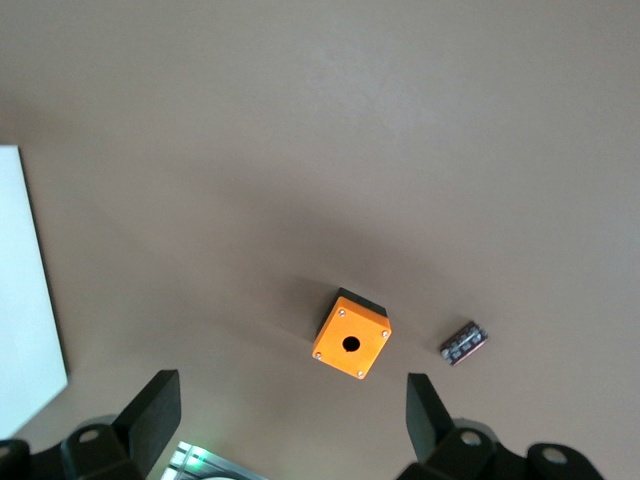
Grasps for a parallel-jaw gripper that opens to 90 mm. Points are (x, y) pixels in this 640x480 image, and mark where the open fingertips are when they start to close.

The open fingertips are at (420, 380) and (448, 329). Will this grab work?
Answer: No

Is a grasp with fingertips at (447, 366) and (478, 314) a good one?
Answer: Yes

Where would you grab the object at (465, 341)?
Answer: [[442, 361], [482, 319]]

